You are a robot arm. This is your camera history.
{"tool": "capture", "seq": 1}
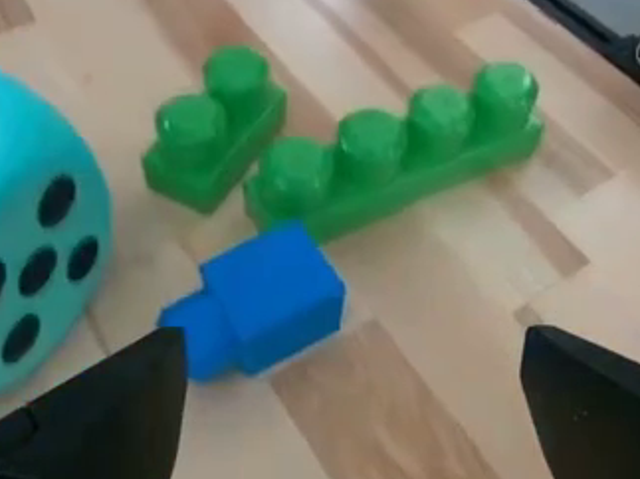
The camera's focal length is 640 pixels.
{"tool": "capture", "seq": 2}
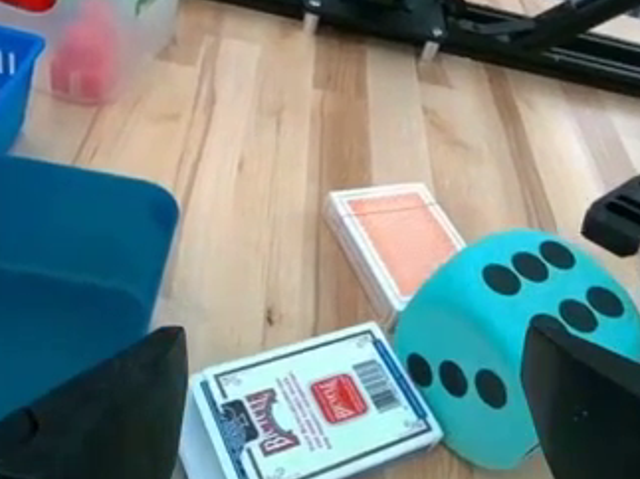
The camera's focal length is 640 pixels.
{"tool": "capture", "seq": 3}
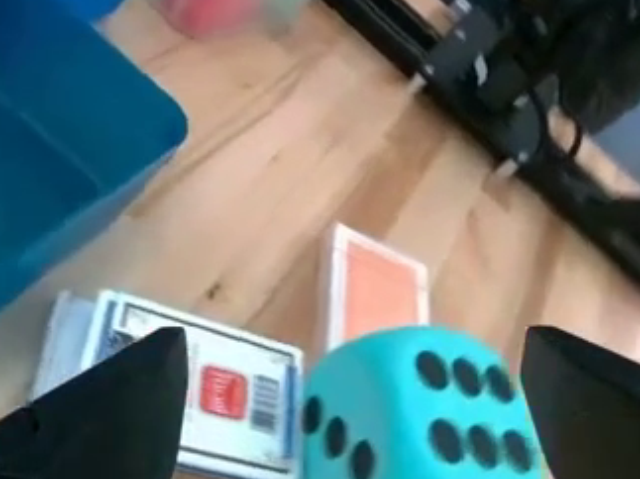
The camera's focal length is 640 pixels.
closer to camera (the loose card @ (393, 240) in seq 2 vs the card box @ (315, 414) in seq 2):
card box
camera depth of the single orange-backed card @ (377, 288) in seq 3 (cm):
36.2
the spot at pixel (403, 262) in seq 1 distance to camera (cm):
25.1
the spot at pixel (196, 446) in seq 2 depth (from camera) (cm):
26.1
